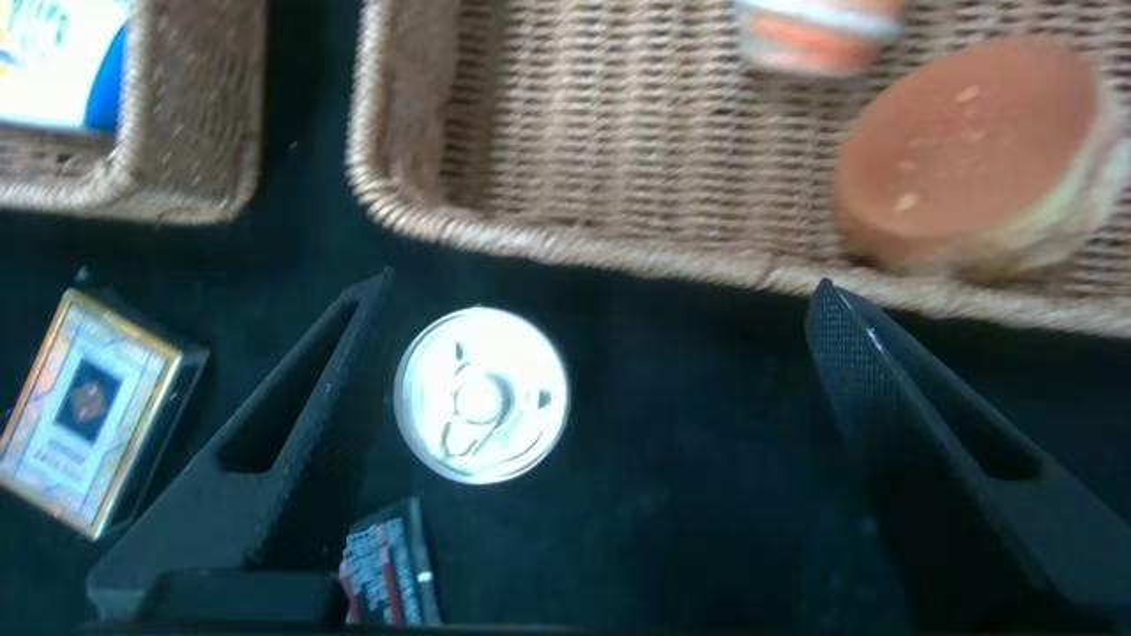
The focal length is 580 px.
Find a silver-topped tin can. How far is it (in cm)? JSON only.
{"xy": [478, 396], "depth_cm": 21.7}
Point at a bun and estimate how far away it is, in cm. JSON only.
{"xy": [981, 158], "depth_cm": 16.7}
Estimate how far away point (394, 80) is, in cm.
18.5
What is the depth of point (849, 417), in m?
0.11
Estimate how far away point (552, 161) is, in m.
0.24
